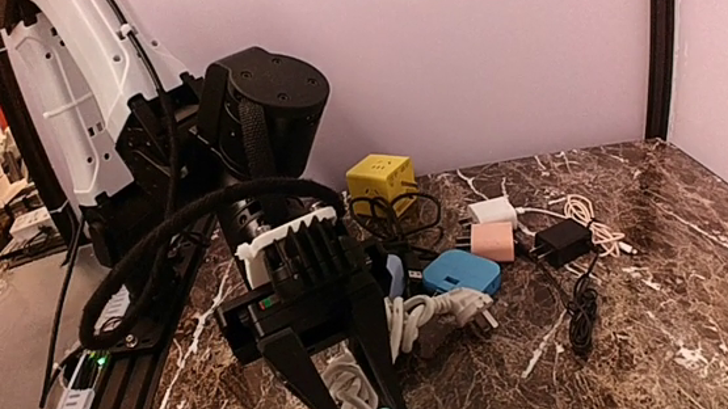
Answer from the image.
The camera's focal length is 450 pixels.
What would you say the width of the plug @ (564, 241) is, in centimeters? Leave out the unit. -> 3.9
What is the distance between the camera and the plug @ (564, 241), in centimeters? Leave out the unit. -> 41.4
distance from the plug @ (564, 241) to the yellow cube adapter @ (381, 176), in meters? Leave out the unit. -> 0.218
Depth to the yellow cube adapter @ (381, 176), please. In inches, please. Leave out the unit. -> 20.0
